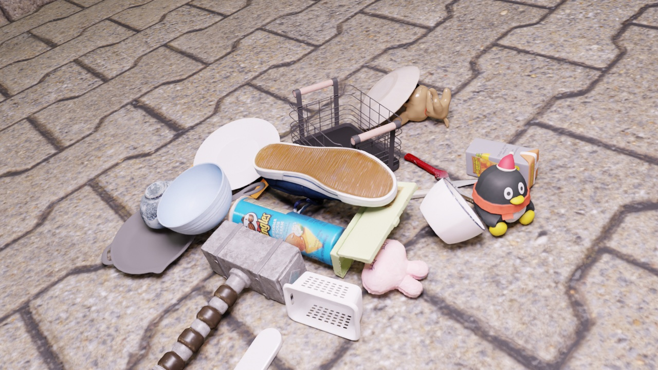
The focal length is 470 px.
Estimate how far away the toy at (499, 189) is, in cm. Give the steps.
Endpoints: (493, 165), (525, 225)
Real span ≈ 12.0 cm
Apparent span = √((525 − 493)² + (225 − 165)²) = 68 px
Distance = focal length × real span / apparent span = 470 × 12.0 / 68 = 82.9 cm
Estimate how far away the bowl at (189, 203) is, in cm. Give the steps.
Endpoints: (159, 200), (231, 200)
Real span ≈ 13.8 cm
Apparent span = 231 − 159 = 72 px
Distance = focal length × real span / apparent span = 470 × 13.8 / 72 = 90.1 cm
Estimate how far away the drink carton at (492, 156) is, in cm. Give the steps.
Endpoints: (466, 154), (538, 169)
Real span ≈ 14.2 cm
Apparent span = √((538 − 466)² + (169 − 154)²) = 74 px
Distance = focal length × real span / apparent span = 470 × 14.2 / 74 = 90.2 cm
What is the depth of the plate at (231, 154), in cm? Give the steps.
Endpoints: (272, 124), (231, 189)
Real span ≈ 17.2 cm
Apparent span = √((272 − 231)² + (189 − 124)²) = 77 px
Distance = focal length × real span / apparent span = 470 × 17.2 / 77 = 105.0 cm
